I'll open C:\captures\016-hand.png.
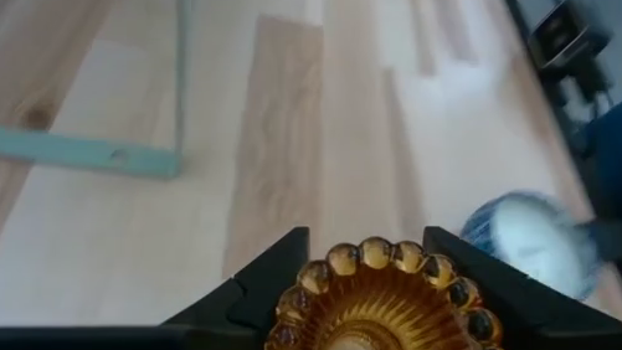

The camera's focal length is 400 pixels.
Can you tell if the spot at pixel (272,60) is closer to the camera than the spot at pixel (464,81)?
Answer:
Yes
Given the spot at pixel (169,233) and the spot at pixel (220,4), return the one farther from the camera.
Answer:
The spot at pixel (220,4)
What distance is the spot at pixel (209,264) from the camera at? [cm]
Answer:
19.4 cm
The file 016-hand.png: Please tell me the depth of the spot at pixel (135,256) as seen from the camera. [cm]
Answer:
18.7 cm
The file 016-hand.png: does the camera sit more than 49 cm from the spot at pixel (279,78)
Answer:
No
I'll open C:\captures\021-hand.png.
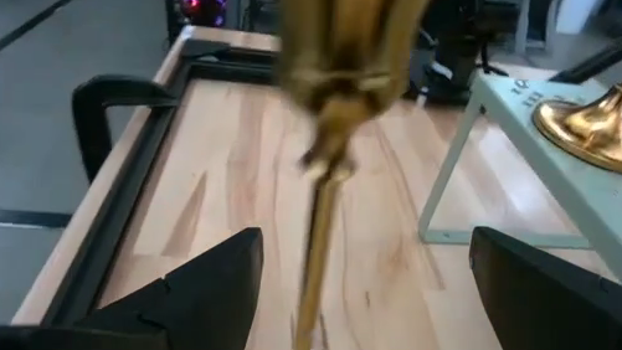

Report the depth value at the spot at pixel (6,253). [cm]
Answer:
129.0 cm
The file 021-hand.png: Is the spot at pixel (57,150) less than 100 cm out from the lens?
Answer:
No
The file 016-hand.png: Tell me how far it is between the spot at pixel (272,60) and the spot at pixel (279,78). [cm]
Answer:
1.9 cm
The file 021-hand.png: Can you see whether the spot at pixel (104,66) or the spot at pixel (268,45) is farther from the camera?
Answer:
The spot at pixel (104,66)
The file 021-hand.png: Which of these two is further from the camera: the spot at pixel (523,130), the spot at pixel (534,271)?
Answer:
The spot at pixel (523,130)
